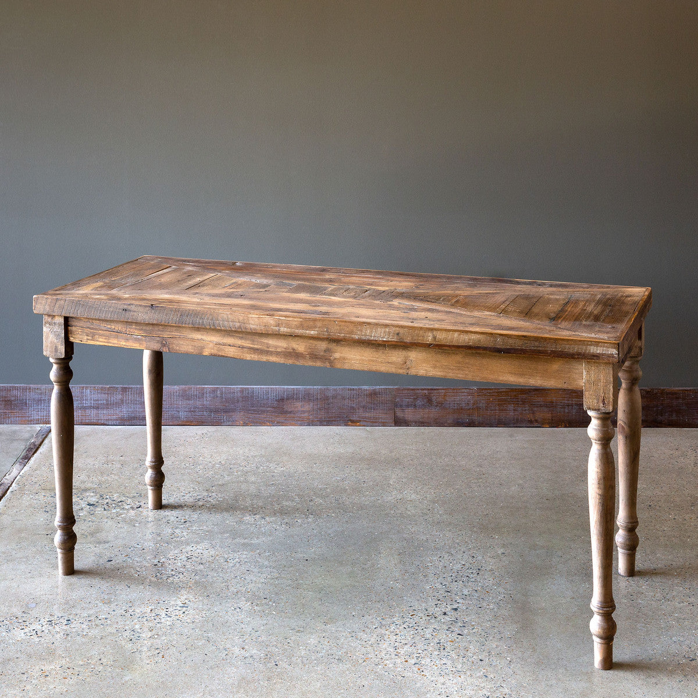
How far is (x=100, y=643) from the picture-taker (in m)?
2.03

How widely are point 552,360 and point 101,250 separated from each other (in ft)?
8.02

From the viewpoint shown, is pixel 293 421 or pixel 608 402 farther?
pixel 293 421

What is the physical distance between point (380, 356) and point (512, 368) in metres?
0.32

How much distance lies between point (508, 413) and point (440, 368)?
5.85 ft

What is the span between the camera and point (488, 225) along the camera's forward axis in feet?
11.7

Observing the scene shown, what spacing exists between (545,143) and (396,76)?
701 millimetres

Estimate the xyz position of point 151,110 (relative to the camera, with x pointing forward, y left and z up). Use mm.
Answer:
(3527, 867, 1048)

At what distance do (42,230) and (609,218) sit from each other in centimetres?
251

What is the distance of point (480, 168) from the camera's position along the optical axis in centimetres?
351

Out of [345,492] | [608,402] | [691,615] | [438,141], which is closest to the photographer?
[608,402]

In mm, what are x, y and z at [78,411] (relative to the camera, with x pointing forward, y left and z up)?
(3688, 1239, -287)

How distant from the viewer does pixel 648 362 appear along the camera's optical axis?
3586mm

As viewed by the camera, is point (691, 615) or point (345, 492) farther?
point (345, 492)

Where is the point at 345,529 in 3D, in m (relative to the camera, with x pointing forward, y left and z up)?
(2.64, 0.01, -0.59)

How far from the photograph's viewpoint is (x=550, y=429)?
141 inches

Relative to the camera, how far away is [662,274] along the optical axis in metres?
3.53

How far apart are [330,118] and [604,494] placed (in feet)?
7.35

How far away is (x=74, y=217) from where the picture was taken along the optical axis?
3604 millimetres

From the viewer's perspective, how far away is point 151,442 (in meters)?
2.76

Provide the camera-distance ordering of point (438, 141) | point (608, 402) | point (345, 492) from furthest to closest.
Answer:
point (438, 141), point (345, 492), point (608, 402)

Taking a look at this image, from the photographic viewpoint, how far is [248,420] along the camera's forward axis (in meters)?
3.67
